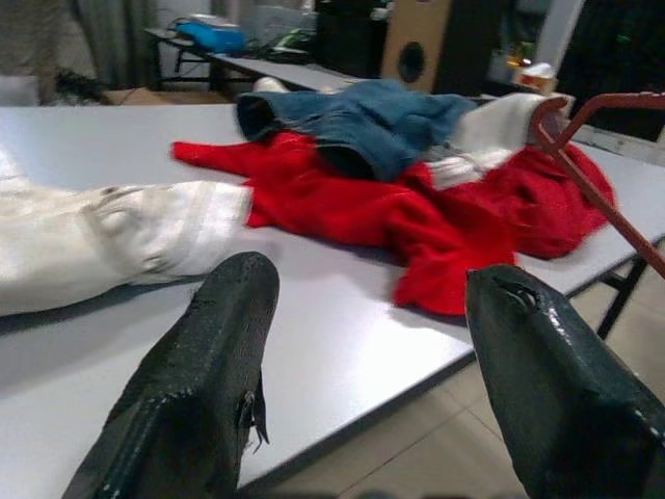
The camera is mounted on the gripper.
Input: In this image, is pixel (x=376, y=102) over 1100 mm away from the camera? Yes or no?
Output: No.
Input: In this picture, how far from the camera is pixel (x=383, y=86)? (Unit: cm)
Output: About 49.5 cm.
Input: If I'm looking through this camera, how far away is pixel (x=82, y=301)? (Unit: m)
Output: About 0.261 m.
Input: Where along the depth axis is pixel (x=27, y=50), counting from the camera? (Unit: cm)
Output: About 113.4 cm.
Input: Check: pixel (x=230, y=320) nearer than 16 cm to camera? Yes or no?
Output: Yes.
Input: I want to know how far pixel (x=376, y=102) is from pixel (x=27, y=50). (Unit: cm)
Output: About 118.6 cm.
